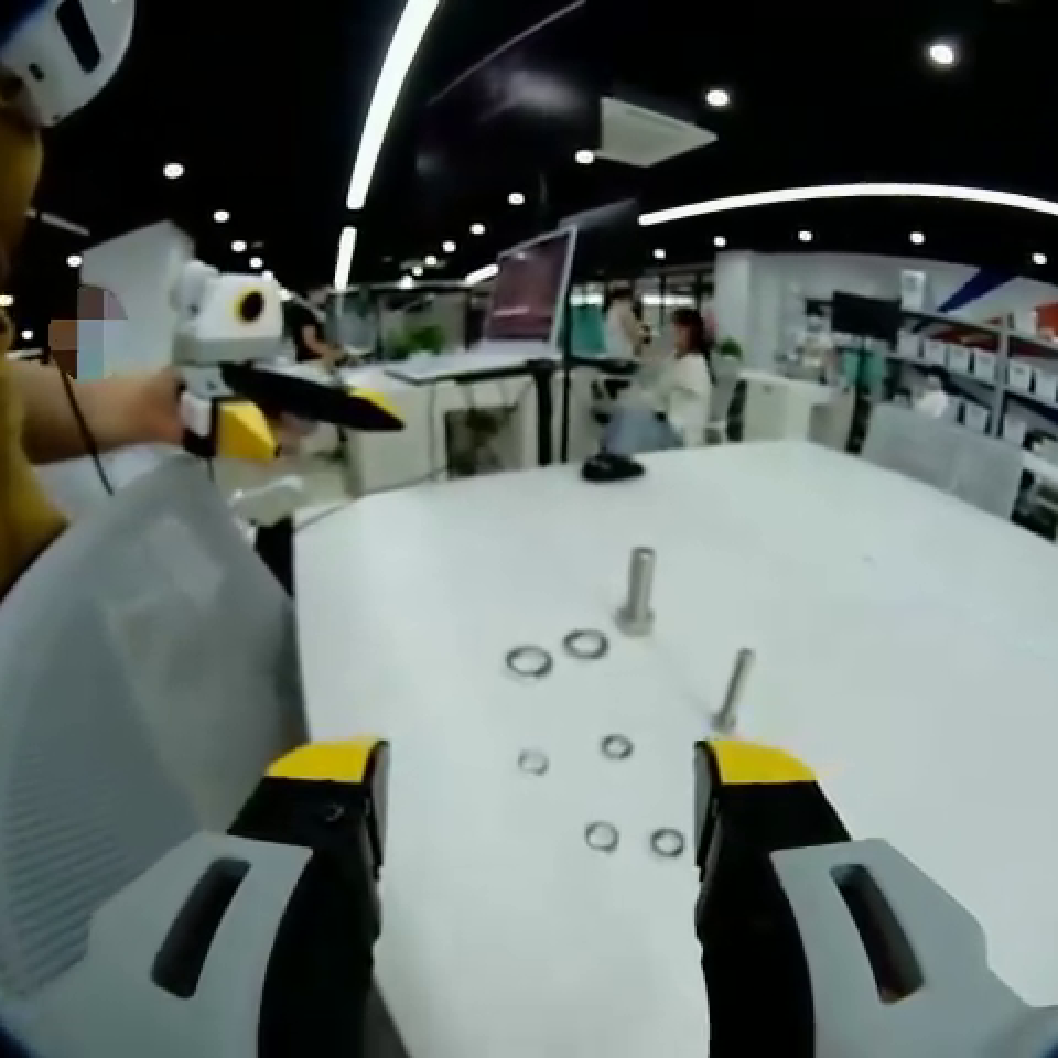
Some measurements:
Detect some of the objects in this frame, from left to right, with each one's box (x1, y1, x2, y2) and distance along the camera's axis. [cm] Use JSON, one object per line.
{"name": "computer monitor", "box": [483, 227, 577, 346], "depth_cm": 85.0}
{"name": "metal washer", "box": [505, 646, 553, 679], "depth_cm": 32.7}
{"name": "metal washer", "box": [562, 628, 608, 661], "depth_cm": 34.4}
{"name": "black computer mouse", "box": [582, 452, 646, 483], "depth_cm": 69.3}
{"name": "metal washer", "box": [584, 822, 619, 853], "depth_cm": 19.7}
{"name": "metal washer", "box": [600, 734, 635, 760], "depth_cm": 25.4}
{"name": "silver metal bolt", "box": [615, 547, 657, 637], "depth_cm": 35.2}
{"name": "metal washer", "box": [650, 829, 685, 860], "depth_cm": 18.9}
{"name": "silver metal bolt", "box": [712, 648, 756, 734], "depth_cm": 25.5}

